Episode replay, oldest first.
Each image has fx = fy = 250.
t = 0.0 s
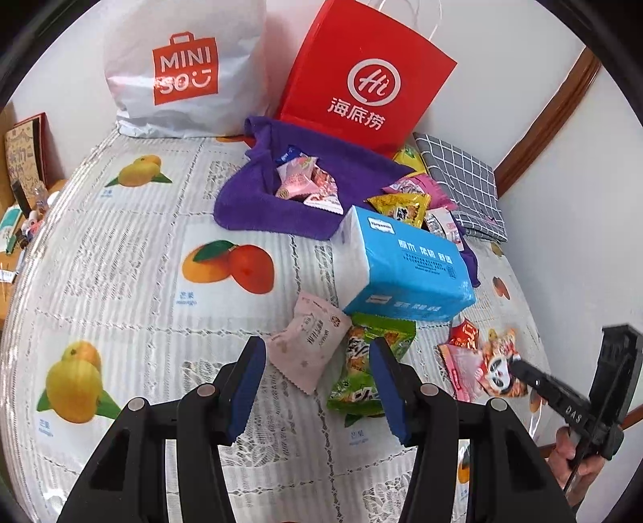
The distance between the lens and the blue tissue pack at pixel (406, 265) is 20 cm.
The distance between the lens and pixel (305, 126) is 34 cm.
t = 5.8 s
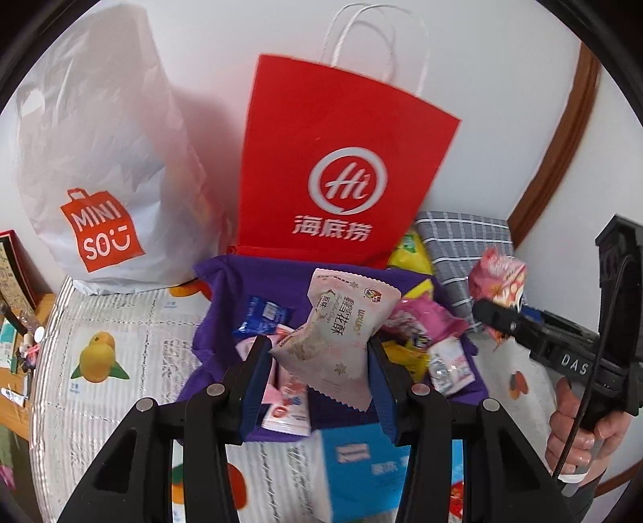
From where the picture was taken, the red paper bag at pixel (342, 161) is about 23 cm away.
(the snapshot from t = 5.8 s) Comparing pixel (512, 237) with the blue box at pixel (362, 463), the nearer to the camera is the blue box at pixel (362, 463).
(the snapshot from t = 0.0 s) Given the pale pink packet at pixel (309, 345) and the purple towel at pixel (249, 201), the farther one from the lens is the purple towel.
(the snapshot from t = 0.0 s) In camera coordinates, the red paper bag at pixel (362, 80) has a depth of 27 cm.
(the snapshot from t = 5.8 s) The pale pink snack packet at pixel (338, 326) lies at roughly 11 cm from the camera.
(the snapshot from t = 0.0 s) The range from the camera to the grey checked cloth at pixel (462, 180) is 49 cm.
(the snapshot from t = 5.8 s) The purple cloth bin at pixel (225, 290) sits 27 cm from the camera.
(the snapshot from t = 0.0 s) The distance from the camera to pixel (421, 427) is 6 cm.
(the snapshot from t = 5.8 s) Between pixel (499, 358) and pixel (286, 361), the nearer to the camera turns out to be pixel (286, 361).
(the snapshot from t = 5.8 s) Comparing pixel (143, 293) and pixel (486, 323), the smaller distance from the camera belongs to pixel (486, 323).
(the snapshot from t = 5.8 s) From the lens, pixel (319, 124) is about 19 cm away.
